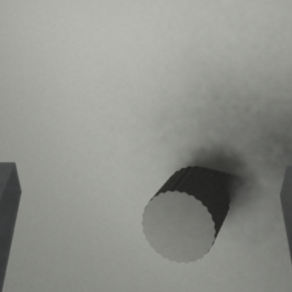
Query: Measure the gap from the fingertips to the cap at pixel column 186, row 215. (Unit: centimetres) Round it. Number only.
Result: 5
